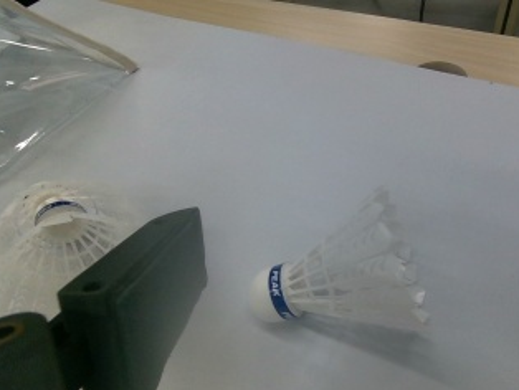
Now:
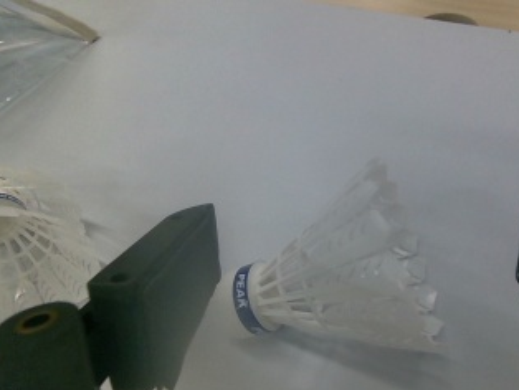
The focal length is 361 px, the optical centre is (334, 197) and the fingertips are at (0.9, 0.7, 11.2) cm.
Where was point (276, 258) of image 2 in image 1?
[303, 259]
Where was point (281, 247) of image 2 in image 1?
[307, 250]
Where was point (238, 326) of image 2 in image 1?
[270, 311]
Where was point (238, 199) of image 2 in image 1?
[265, 212]
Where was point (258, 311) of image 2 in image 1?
[288, 299]
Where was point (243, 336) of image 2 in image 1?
[272, 320]
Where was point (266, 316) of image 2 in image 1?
[294, 303]
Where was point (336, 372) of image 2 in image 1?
[346, 352]
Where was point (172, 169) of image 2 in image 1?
[208, 185]
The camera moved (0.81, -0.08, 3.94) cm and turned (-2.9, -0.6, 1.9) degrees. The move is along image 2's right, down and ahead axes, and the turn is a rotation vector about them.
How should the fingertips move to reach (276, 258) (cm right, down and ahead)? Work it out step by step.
In image 1: (303, 259)
Lens distortion: small
With the camera's turn undone = (303, 259) rotated by (2.9, 0.6, -1.9) degrees = (309, 241)
Parallax in x = 309 - 276 = 33 px
Pixels from centre = 309 - 334 = -25 px
Depth = (focal length * move right - pixels from centre * move ahead) / parallax = (361 * 0.81 - (-25) * 3.94) / 33 = (292.41 - (-98.5)) / 33 = 390.91 / 33 = 11.8 cm
Right of the camera = (x - centre x) * depth / focal length = (276 - 334) * 11.8 / 361 = -1.9 cm
Down from the camera = (y - centre y) * depth / focal length = (258 - 197) * 11.8 / 361 = 2.0 cm
From the fingertips = (right, down, depth) - fingertips = (-1.9, 2.0, 11.8) - (0.9, 0.7, 11.2) = (-2.8, 1.3, 0.6) cm
Between the fingers? maybe
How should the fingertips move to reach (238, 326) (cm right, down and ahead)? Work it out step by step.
In image 1: (270, 311)
Lens distortion: small
With the camera's turn undone = (270, 311) rotated by (2.9, 0.6, -1.9) degrees = (278, 293)
Parallax in x = 278 - 238 = 40 px
Pixels from centre = 278 - 334 = -56 px
Depth = (focal length * move right - pixels from centre * move ahead) / parallax = (361 * 0.81 - (-56) * 3.94) / 40 = (292.41 - (-220.64)) / 40 = 513.05 / 40 = 12.8 cm
Right of the camera = (x - centre x) * depth / focal length = (238 - 334) * 12.8 / 361 = -3.4 cm
Down from the camera = (y - centre y) * depth / focal length = (326 - 197) * 12.8 / 361 = 4.6 cm
From the fingertips = (right, down, depth) - fingertips = (-3.4, 4.6, 12.8) - (0.9, 0.7, 11.2) = (-4.3, 3.9, 1.6) cm
Between the fingers? no
